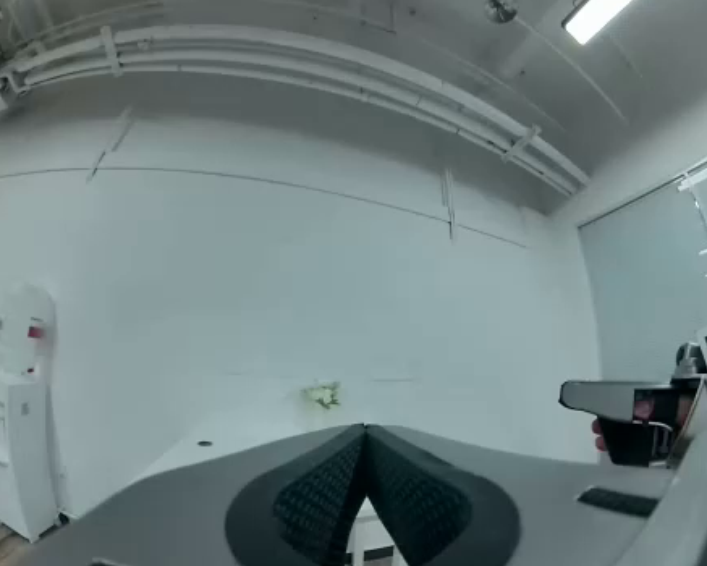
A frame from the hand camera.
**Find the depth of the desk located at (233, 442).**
92.5 centimetres

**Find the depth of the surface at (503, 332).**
154.0 centimetres

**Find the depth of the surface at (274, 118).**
163.3 centimetres

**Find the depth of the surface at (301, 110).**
172.5 centimetres

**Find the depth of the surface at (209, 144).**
143.2 centimetres

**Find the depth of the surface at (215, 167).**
138.8 centimetres

